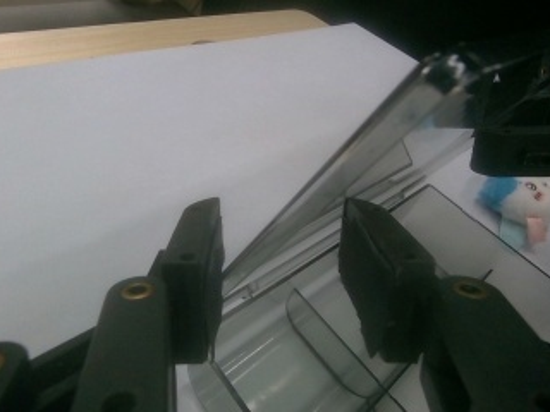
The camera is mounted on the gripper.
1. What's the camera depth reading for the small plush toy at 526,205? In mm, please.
301 mm
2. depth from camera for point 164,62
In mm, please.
347 mm
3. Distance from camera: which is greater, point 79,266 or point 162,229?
Point 162,229
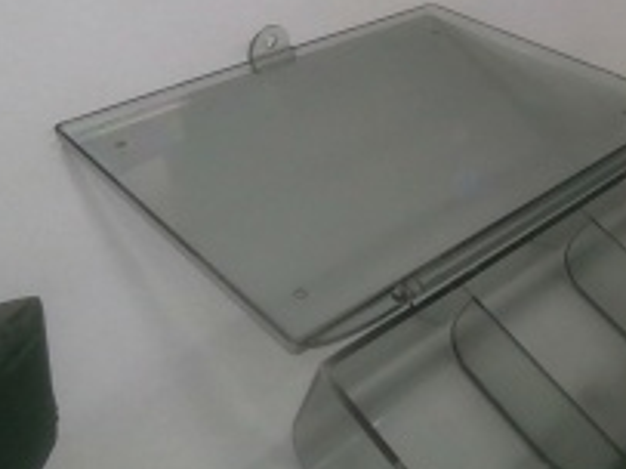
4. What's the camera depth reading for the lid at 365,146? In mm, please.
254 mm
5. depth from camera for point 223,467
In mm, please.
168 mm
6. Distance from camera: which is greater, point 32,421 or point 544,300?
Point 544,300
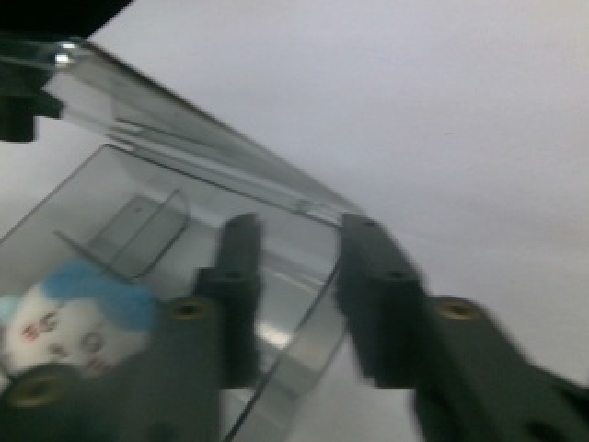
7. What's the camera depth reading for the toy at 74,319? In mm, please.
161 mm
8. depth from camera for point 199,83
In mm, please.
352 mm
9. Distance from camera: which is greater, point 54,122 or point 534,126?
Point 54,122
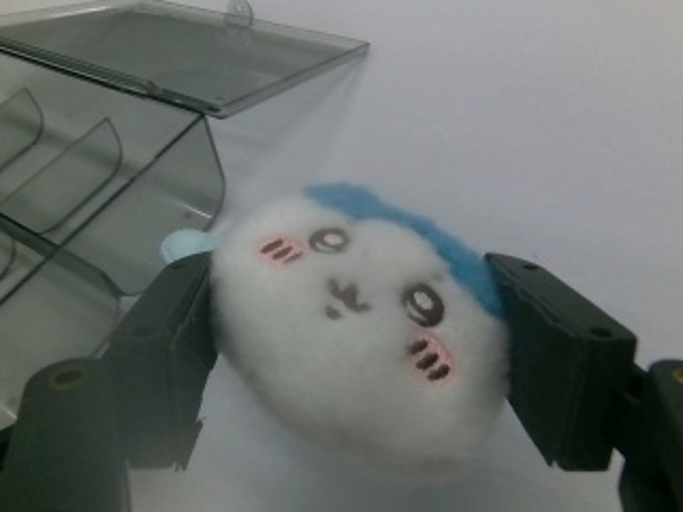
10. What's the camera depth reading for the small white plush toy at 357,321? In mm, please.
77 mm
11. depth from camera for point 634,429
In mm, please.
67 mm
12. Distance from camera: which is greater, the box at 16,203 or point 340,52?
Point 340,52
